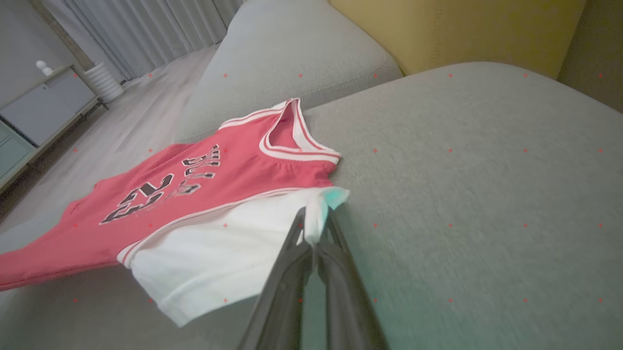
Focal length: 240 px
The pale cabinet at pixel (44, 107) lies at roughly 6.0 ft from the camera.
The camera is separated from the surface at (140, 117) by 6.2 ft.
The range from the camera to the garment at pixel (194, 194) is 0.8 ft.
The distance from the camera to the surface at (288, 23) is 2.7 ft.
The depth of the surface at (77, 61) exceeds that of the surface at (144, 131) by 2.5 ft.
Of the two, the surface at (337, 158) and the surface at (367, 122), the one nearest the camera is the surface at (337, 158).
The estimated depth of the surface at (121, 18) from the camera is 9.1 ft.
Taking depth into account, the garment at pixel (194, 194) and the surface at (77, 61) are 11.6 ft apart.
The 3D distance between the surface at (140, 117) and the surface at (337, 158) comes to 7.4 ft.
